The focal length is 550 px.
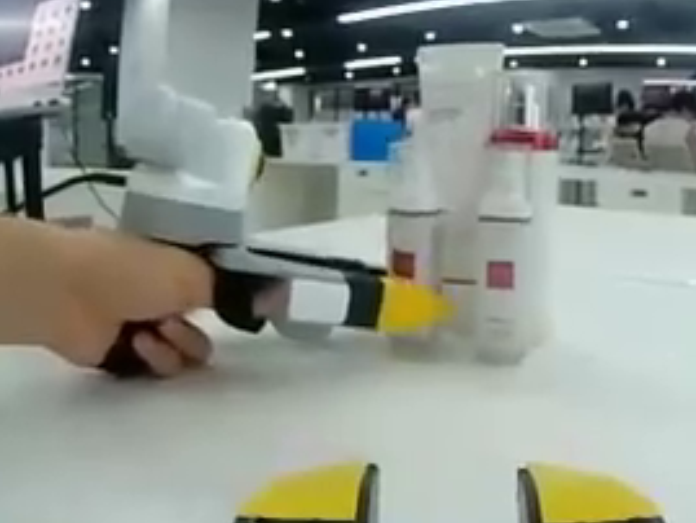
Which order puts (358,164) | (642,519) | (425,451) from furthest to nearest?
(358,164)
(425,451)
(642,519)

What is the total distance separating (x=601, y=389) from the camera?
278mm

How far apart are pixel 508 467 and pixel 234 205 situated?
175mm

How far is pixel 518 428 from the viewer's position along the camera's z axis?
24.5 cm

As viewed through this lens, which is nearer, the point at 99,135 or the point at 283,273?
the point at 283,273

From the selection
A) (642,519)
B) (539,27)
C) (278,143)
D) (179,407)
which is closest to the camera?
(642,519)

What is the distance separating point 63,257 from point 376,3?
5.211 m

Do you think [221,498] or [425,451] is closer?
[221,498]

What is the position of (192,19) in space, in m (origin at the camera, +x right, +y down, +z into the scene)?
(-1.453, -2.096, 4.410)

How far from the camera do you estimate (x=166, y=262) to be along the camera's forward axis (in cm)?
26.1

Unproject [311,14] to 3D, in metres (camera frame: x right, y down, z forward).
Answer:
(-0.431, -2.442, 5.082)

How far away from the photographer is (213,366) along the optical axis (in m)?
0.327

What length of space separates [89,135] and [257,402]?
544.7 centimetres

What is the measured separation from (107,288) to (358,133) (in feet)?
9.890

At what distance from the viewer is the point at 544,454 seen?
0.218 meters

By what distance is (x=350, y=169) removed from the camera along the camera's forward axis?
313.3 centimetres

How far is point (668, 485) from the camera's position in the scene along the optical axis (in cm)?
17.9

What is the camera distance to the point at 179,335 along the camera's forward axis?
0.299 meters

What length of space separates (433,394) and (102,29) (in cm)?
574.8

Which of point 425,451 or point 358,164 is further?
point 358,164

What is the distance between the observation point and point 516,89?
30.4cm

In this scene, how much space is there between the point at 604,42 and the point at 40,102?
494.5 cm

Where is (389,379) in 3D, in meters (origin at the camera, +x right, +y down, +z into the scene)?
(0.023, 0.068, 0.310)
